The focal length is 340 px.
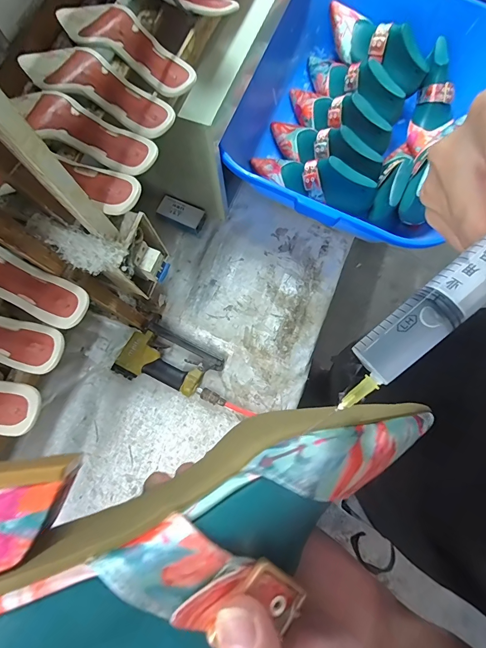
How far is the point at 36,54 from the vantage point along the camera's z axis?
1.614ft

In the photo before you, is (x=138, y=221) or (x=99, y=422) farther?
(x=99, y=422)

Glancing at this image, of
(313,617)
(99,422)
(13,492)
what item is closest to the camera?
(13,492)

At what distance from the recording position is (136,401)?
2.313 feet

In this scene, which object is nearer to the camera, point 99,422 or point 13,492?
point 13,492

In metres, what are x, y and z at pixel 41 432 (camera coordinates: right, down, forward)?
(-0.404, 0.217, 0.680)

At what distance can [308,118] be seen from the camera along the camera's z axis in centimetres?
78.5

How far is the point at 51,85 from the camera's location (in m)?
0.458

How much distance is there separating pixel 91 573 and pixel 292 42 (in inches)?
40.40

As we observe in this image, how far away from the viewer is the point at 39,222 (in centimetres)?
39.8

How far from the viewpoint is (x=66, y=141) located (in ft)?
1.436

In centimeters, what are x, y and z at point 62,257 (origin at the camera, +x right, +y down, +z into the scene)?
(-22.8, -8.4, 42.6)

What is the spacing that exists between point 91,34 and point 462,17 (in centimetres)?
75.8

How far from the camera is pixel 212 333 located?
72.9cm

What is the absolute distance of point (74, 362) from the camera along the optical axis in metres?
0.721

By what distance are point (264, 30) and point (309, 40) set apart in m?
0.110

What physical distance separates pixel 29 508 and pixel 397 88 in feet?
2.978

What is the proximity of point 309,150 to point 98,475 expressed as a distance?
0.803m

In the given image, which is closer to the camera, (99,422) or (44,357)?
(44,357)

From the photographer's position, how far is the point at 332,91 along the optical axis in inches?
30.98

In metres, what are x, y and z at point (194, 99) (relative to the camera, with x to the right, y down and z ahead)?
(-0.078, -0.356, 0.538)

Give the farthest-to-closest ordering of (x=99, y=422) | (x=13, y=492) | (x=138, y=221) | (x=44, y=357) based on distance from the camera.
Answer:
(x=99, y=422), (x=138, y=221), (x=44, y=357), (x=13, y=492)

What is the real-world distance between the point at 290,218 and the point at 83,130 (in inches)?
18.03
